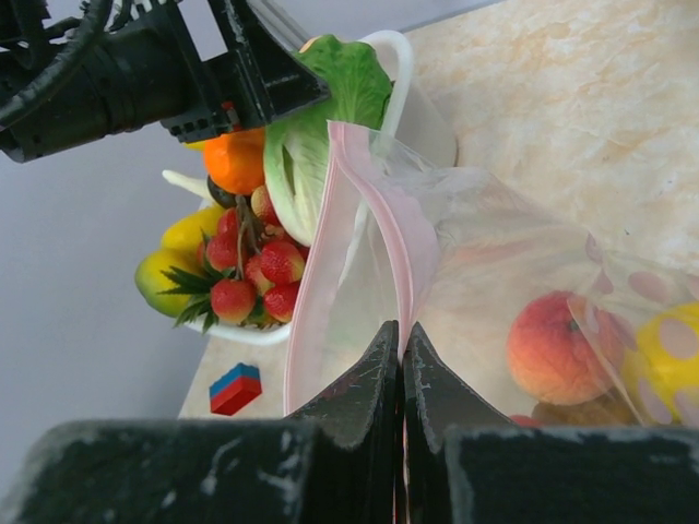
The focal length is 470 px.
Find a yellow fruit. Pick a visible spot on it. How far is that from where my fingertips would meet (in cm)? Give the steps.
Where the fingertips would meet: pixel (402, 330), depth ≈ 14.9 cm
Yellow fruit: pixel (181, 237), depth ≈ 51.2 cm
Forward = object depth − fingertip depth = 51.2 − 14.9 = 36.3 cm
Right of the fingertips ≈ -25.0 cm
Down from the fingertips ≈ -5.1 cm
Straight-line distance = √(forward² + right² + down²) = √(36.3² + (-25.0)² + (-5.1)²) = 44.4 cm
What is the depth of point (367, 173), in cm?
17.4
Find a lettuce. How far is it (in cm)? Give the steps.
Pixel: (339, 60)
Opposite edges: (283, 226), (358, 41)
Size in pixels = √((358 − 283)² + (226 − 41)²) = 200 px
Actual size ≈ 18.4 cm
Distance from the camera = focal length × actual size / size in pixels = 470 × 18.4 / 200 = 43.2 cm
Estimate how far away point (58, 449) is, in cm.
3.1
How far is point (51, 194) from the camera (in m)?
0.612
